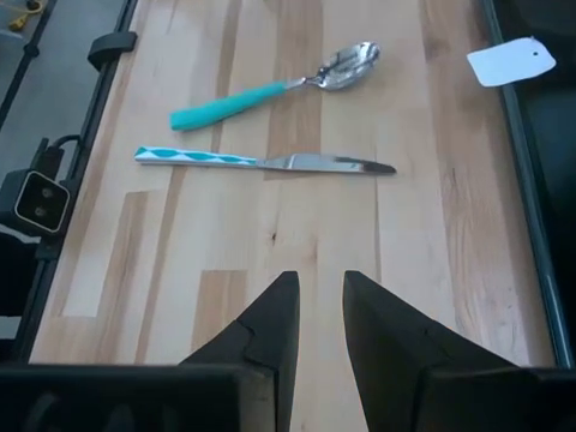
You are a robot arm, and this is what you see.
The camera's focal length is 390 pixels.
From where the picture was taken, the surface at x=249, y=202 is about 0.314 metres away.
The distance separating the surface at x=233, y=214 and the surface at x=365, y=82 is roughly 0.159 metres.
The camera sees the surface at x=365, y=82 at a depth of 0.335 metres.
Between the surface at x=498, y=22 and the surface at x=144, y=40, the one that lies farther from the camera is the surface at x=144, y=40.
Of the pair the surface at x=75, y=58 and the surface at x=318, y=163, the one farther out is the surface at x=75, y=58.
